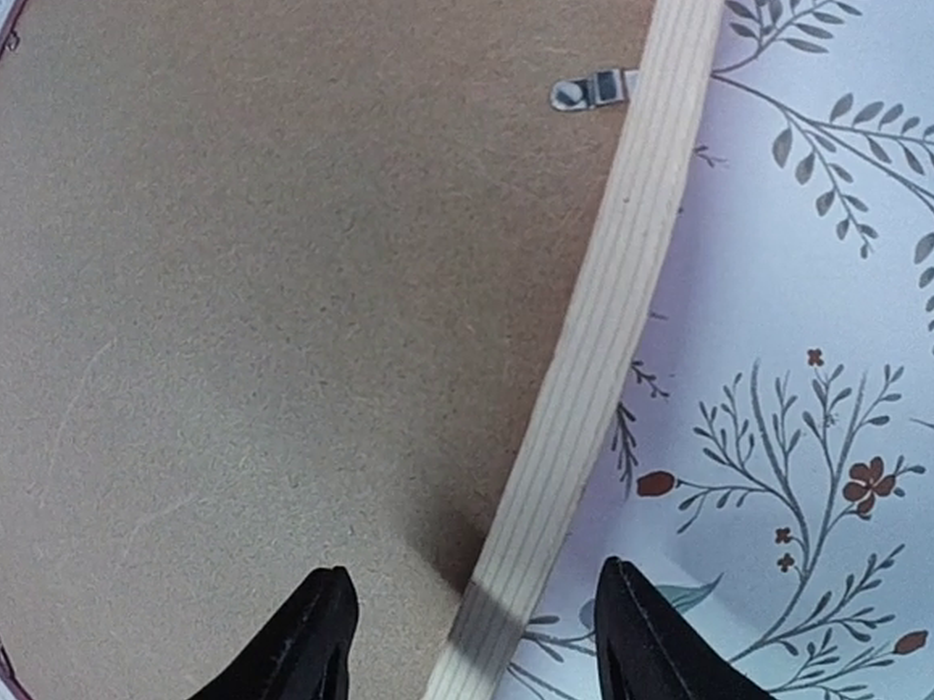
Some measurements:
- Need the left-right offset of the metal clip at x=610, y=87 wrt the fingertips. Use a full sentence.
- The lateral offset of the metal clip at x=610, y=87 from the gripper fingertips is 3.3cm to the right.
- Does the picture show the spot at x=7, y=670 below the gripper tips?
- Yes.
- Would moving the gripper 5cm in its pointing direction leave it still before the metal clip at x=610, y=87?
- yes
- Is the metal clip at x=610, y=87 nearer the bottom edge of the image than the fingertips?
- No.
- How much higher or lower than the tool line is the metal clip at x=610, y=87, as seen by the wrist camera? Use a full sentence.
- In gripper coordinates, the vertical delta from the gripper's pointing axis to the metal clip at x=610, y=87 is 8.4cm up.
